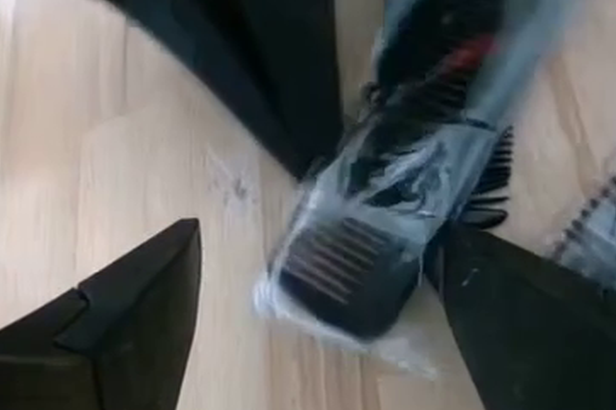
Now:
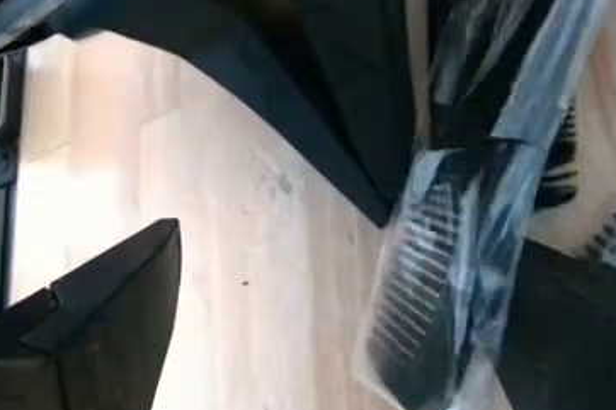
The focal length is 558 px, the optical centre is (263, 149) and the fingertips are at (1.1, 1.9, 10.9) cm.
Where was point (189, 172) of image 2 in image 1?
[135, 181]
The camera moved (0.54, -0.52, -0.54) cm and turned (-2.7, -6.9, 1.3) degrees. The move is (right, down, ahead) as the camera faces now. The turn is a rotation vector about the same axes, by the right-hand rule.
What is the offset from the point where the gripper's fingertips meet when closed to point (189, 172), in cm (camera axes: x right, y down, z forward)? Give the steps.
Same point in image 1: (135, 181)
Lens distortion: small
Corrected for the turn = (135, 181) rotated by (2.7, 6.9, -1.3) degrees = (205, 156)
Disparity in x = 205 − 189 = 16 px
Pixels from centre = 205 − 263 = -58 px
Depth = (focal length × move right − pixels from centre × move ahead) ÷ disparity = (558 × 0.54 − (-58) × (-0.54)) ÷ 16 = (301.32 − 31.32) ÷ 16 = 270 ÷ 16 = 16.9 cm
Right of the camera = (x − centre x) × depth ÷ focal length = (189 − 263) × 16.9 ÷ 558 = -2.2 cm
Down from the camera = (y − centre y) × depth ÷ focal length = (172 − 149) × 16.9 ÷ 558 = 0.7 cm
Offset = (right, down, depth) − fingertips = (-2.2, 0.7, 16.9) − (1.1, 1.9, 10.9) = (-3.3, -1.2, 6.0) cm
Would the fingertips close on that exact spot? no
